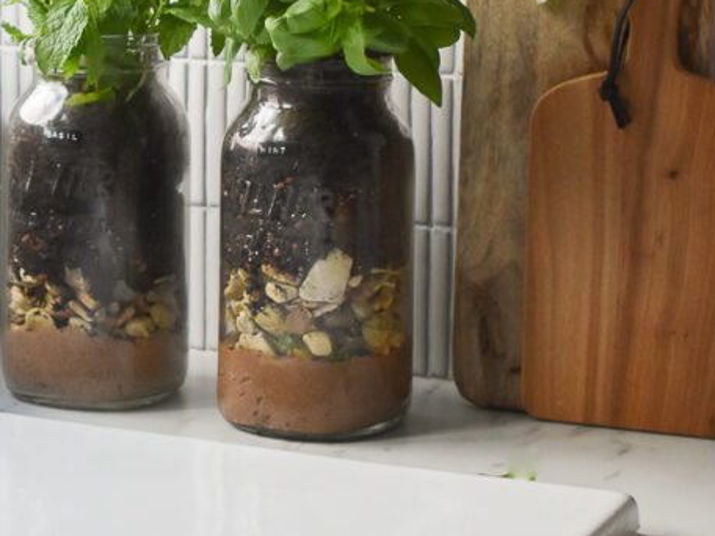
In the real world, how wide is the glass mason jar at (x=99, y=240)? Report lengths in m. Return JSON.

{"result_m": 0.081}

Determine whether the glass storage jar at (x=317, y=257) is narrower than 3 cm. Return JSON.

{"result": false}

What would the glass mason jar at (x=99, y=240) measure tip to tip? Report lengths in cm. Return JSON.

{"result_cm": 17.3}

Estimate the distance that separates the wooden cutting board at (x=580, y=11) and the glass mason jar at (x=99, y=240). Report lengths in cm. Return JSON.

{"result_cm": 25.1}

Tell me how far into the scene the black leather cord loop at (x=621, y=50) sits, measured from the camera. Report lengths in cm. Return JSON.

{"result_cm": 130.8}

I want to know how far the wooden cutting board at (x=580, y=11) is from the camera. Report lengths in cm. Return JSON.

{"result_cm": 134.2}

